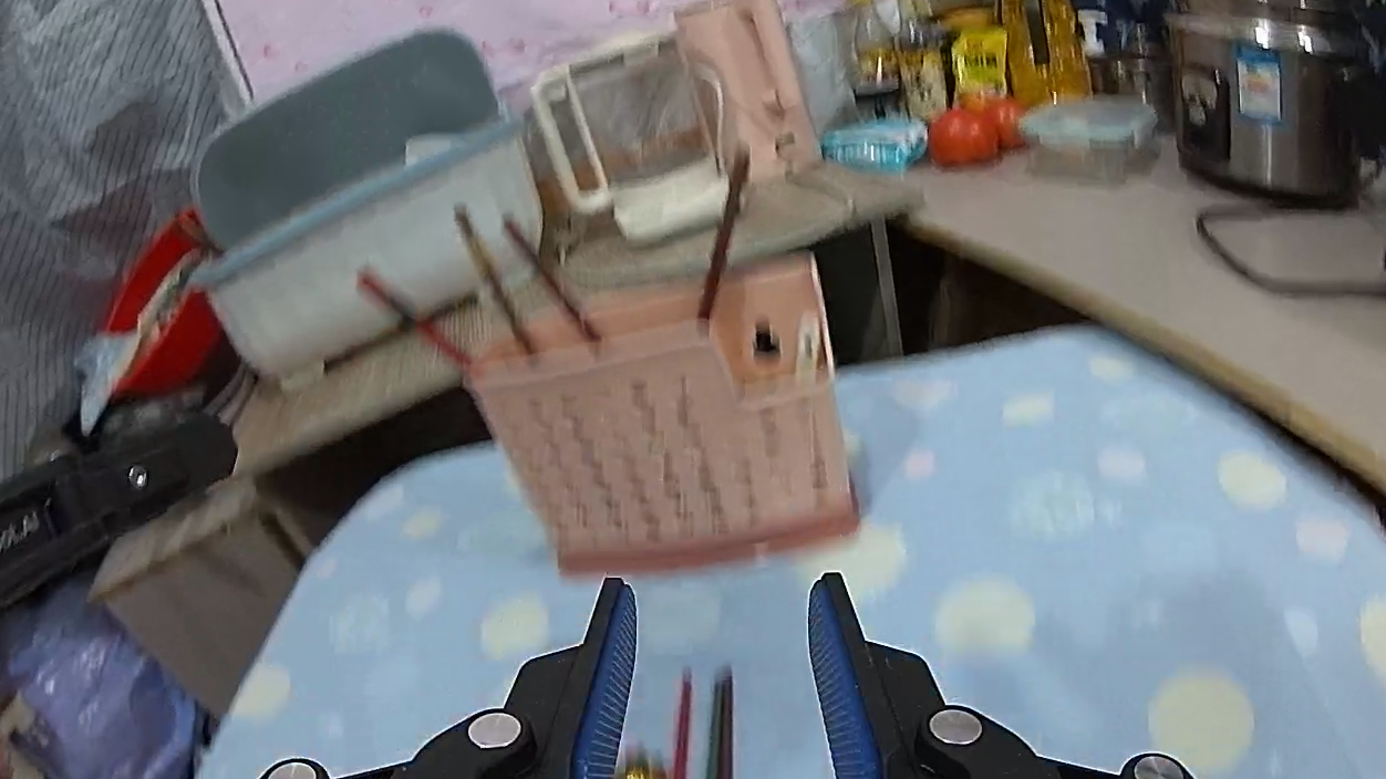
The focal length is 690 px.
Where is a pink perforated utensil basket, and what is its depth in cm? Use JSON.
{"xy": [675, 443], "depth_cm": 34.4}
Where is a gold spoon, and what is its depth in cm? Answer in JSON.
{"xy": [639, 778], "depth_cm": 27.4}
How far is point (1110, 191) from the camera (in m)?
0.62
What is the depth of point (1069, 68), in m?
0.74
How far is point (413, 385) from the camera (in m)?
0.58
